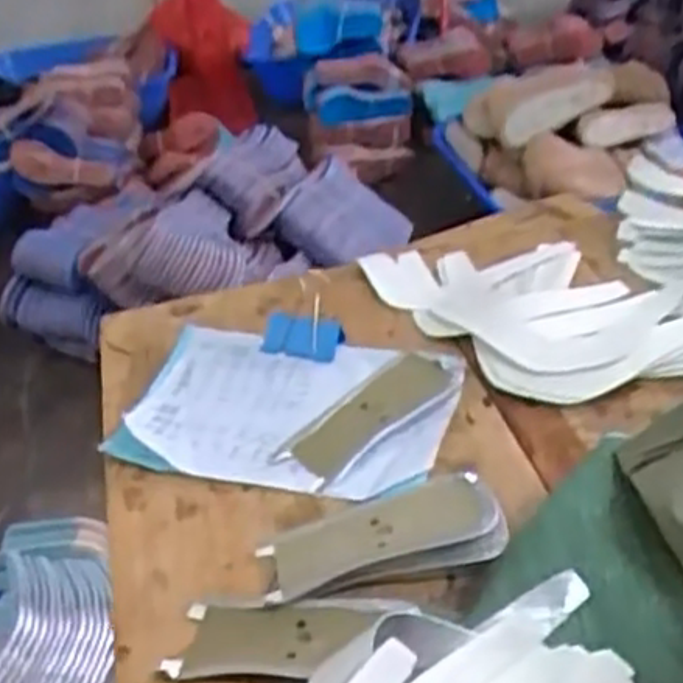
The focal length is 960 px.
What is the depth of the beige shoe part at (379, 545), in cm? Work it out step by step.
Edges: (264, 599), (501, 510)
True size ≈ 12.3 cm
Size in pixels = sqrt((501 - 264)^2 + (599 - 510)^2) = 253 px
Distance = focal length * true size / size in pixels = 960 * 12.3 / 253 = 46.7 cm
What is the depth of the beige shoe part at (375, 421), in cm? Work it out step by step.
Edges: (302, 467), (442, 358)
True size ≈ 10.4 cm
Size in pixels = sqrt((442 - 302)^2 + (467 - 358)^2) = 177 px
Distance = focal length * true size / size in pixels = 960 * 10.4 / 177 = 56.4 cm
